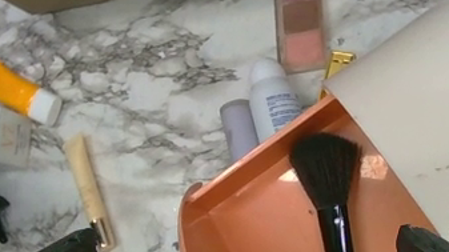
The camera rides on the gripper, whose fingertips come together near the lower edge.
how far from the black brush at pixel (325, 159) are the gripper tips right now
(in inches)
Answer: 4.9 inches
